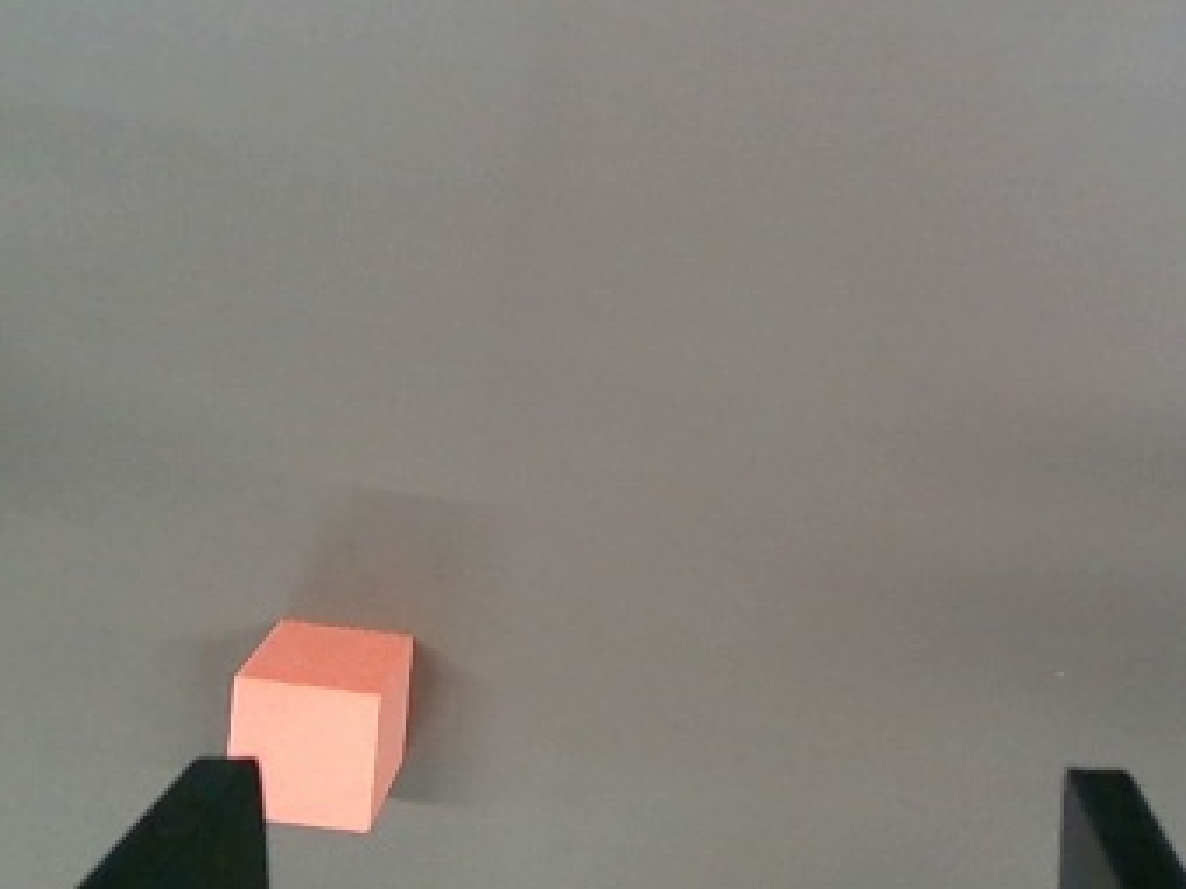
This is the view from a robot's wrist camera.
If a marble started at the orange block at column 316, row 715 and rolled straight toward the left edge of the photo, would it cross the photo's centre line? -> no
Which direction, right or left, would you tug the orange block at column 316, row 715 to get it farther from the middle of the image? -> left
